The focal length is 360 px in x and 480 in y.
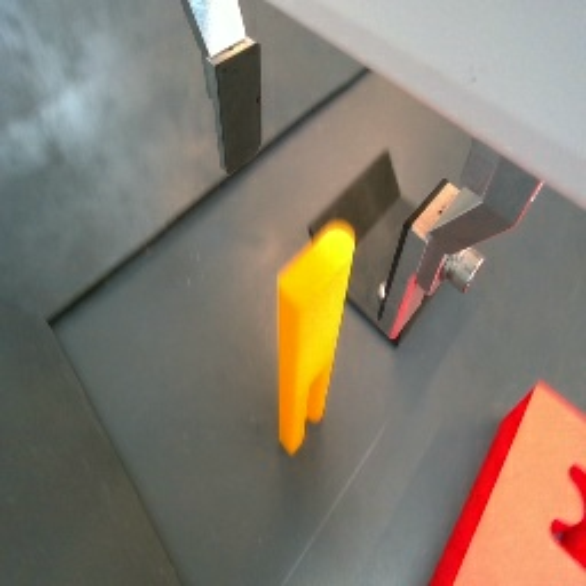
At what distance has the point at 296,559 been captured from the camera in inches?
9.32

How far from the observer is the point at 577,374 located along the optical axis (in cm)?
29.7

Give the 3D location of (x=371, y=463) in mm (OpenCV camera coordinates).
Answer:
(64, 94, 265)

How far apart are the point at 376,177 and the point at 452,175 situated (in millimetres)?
111

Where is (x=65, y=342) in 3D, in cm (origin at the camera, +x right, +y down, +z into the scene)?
(-19.3, 3.1, 31.0)

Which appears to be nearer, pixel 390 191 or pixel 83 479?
pixel 83 479

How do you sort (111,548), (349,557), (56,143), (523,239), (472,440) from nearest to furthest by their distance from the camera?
(111,548)
(349,557)
(472,440)
(56,143)
(523,239)

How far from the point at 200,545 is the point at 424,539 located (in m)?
0.152

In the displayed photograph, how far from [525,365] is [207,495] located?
0.270m

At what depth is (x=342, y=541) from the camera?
24.2 centimetres

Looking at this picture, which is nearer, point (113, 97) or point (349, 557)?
point (349, 557)

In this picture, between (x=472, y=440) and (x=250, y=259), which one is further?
(x=250, y=259)

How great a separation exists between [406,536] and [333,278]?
0.548ft

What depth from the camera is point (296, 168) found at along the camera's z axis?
0.413 m

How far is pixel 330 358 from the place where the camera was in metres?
0.219

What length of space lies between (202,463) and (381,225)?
23.6cm

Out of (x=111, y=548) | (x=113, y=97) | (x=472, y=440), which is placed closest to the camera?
(x=111, y=548)

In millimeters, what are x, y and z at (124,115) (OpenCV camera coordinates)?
(-154, -129, 340)

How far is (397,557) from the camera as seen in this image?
237mm

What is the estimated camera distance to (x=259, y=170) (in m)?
0.411

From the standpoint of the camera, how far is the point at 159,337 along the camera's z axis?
31.2 cm

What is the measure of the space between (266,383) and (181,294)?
10.5 cm

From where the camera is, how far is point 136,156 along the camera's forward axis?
0.345 m
